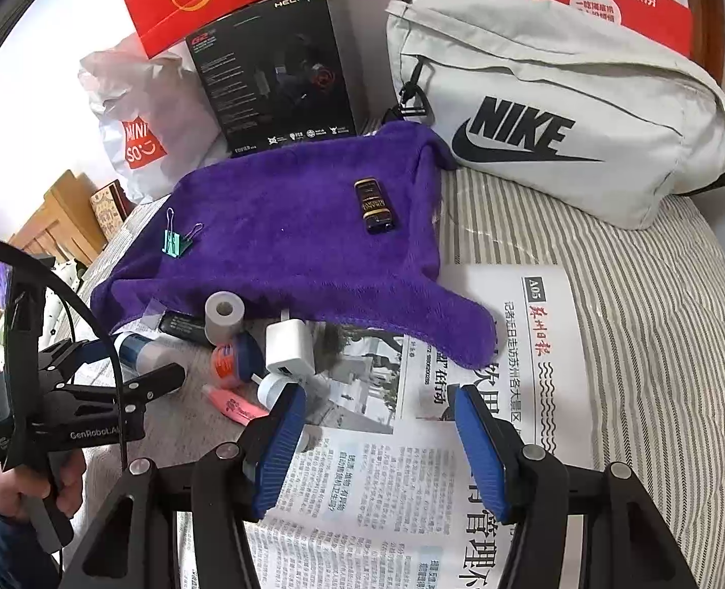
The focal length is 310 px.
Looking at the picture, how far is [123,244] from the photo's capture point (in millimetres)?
393

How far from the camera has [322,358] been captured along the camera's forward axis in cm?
20.2

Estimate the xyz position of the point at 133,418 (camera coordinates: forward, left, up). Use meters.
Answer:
(0.136, 0.135, -0.069)

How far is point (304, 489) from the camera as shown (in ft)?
0.48

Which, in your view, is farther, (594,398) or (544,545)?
(594,398)

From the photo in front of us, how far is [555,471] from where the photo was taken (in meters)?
0.06

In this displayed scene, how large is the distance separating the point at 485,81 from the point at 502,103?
2.7cm

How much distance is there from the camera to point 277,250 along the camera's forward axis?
26.9 cm

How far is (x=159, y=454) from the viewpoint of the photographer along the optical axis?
0.17 m

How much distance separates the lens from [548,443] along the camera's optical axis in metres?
0.13

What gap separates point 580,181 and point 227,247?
0.34m

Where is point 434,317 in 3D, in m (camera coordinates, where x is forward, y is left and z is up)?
(0.172, -0.040, -0.013)

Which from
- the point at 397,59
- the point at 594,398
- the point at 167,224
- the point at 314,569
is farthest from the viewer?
the point at 167,224

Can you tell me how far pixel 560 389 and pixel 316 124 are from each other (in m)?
0.42

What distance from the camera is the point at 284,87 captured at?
34.5 cm

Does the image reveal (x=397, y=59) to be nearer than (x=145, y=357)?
No

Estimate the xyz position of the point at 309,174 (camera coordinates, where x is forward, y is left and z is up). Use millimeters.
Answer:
(338, 62, 138)

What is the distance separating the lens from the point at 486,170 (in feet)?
0.93

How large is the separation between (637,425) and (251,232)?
358mm

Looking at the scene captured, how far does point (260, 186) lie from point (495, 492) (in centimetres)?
37.9

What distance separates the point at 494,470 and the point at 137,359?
0.795 ft

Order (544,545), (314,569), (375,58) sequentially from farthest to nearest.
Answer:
1. (375,58)
2. (314,569)
3. (544,545)

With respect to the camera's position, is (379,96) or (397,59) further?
(379,96)
